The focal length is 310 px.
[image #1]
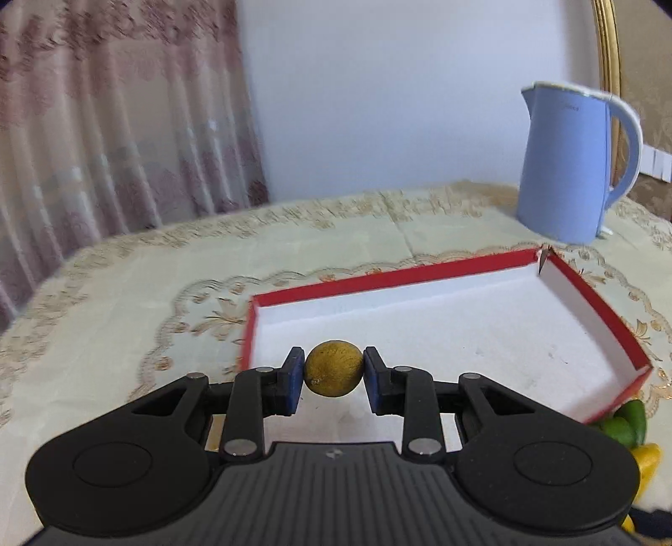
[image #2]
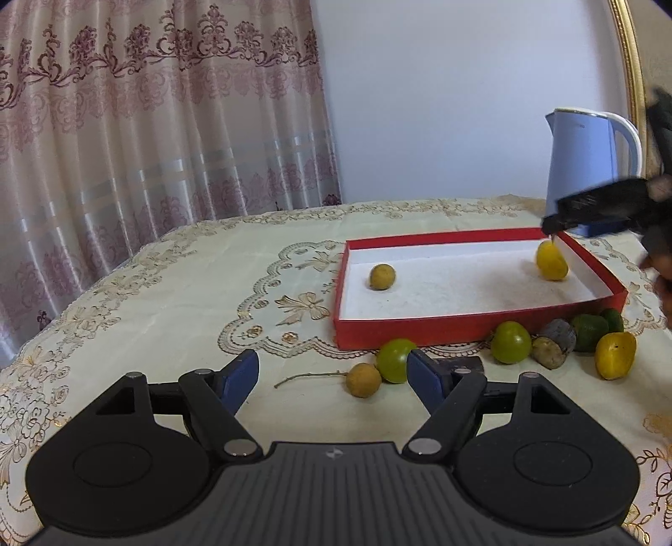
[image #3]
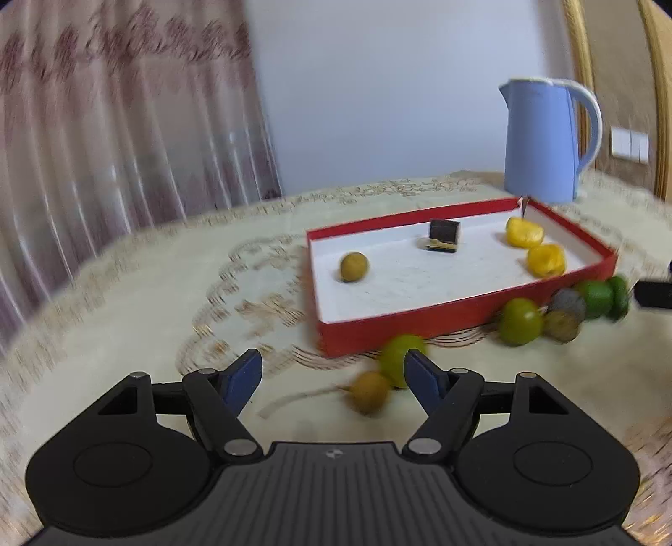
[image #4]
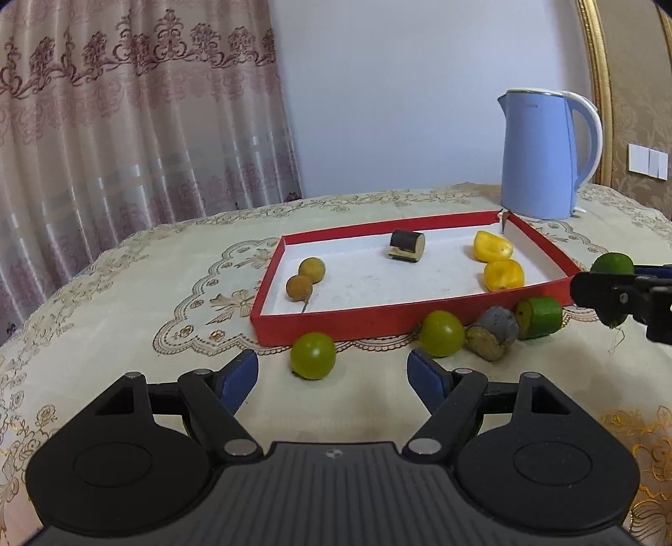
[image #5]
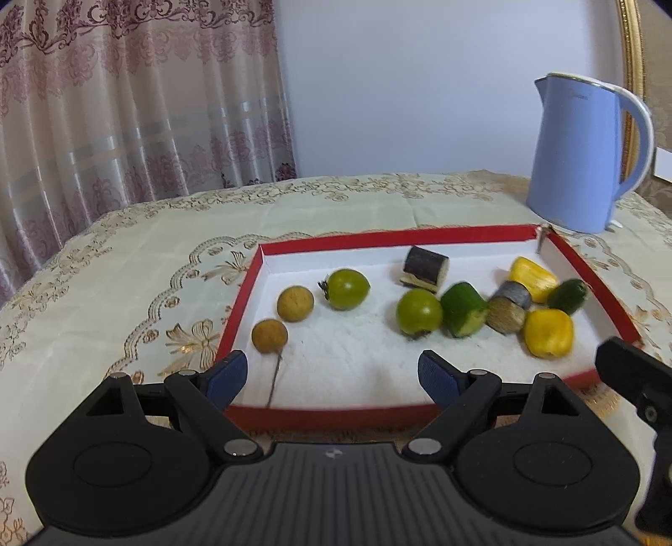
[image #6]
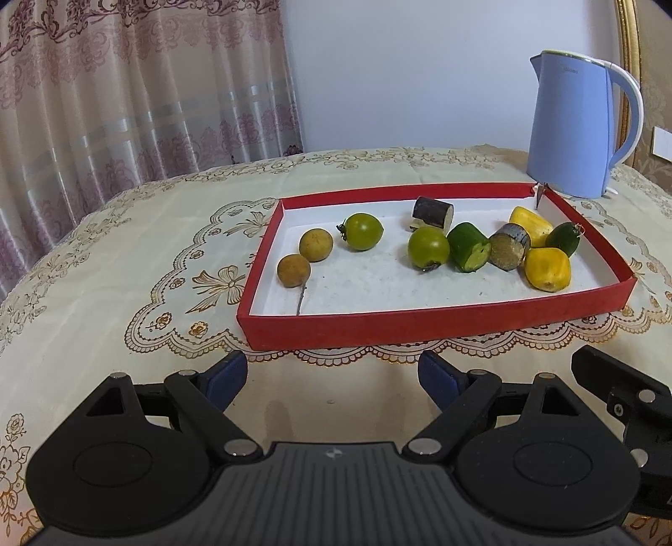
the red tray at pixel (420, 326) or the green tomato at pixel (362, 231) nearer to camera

red tray

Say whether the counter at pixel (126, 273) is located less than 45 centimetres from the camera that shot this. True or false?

true

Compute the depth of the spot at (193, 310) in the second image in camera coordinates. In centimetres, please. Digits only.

38.1

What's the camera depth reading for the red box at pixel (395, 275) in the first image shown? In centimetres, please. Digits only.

29.2

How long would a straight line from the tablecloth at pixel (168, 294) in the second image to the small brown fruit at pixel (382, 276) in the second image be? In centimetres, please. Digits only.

31.5

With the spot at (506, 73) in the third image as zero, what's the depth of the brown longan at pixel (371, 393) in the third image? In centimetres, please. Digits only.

-65.8

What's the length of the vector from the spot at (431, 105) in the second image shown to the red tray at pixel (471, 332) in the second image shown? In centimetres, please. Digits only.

116.3

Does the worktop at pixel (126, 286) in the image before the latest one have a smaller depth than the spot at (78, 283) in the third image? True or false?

true

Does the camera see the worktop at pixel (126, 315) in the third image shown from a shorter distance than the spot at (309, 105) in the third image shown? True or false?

true

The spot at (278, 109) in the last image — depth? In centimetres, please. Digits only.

119.3

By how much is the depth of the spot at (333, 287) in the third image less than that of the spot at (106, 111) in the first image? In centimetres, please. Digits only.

30.2

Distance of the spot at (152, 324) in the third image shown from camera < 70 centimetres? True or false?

true

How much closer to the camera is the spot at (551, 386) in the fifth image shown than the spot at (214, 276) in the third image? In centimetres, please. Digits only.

31.1

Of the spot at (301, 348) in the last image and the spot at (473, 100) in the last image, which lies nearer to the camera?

spot at (301, 348) in the last image

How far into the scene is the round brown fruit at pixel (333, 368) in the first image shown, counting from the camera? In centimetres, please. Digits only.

13.4

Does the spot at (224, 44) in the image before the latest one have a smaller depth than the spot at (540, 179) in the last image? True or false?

false

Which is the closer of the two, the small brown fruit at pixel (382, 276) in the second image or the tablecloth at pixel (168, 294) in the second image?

small brown fruit

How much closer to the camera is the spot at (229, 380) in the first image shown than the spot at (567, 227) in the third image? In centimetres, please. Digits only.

6.3

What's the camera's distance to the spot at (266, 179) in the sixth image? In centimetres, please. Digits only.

49.8

